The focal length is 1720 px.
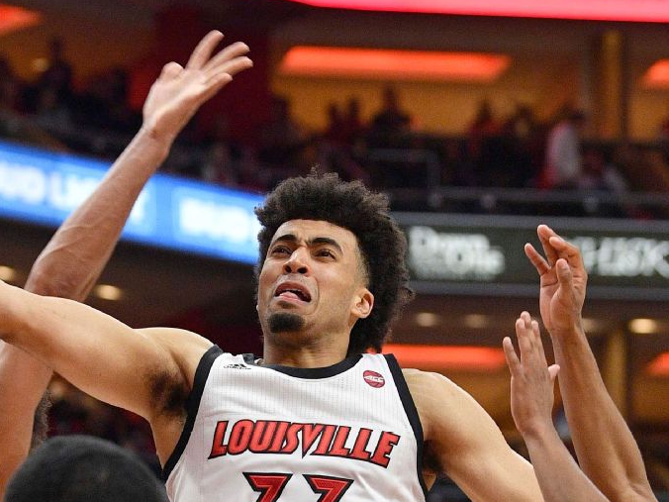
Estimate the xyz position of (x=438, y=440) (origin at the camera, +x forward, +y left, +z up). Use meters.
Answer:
(4.54, -0.28, -0.50)

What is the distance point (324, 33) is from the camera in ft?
88.8

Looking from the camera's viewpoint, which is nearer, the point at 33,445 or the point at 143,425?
the point at 33,445

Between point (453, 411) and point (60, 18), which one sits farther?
point (60, 18)

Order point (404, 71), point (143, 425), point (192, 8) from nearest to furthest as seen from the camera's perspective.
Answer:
point (143, 425) < point (192, 8) < point (404, 71)

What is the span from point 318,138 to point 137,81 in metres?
4.62

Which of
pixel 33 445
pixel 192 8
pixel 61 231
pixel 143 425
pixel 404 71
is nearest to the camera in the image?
pixel 61 231

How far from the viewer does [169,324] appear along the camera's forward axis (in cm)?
2376

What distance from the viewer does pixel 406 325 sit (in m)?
26.0

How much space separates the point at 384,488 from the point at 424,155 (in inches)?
724

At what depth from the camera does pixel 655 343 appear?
27.2 meters

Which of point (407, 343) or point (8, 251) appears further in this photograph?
point (407, 343)

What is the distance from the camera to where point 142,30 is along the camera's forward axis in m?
25.9

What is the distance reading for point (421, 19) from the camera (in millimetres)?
26368

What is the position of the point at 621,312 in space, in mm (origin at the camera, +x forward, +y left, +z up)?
(24253, -4019, -862)

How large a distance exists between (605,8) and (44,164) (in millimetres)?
9113

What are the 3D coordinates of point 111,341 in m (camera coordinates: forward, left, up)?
(4.28, 0.56, -0.22)

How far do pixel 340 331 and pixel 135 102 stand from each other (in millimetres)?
21111

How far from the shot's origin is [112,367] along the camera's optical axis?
4283 millimetres

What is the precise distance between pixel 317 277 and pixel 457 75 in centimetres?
2514

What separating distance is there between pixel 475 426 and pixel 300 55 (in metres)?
23.8

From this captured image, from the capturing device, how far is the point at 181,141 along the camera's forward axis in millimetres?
21975

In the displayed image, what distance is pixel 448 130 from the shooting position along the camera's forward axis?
29.8 m
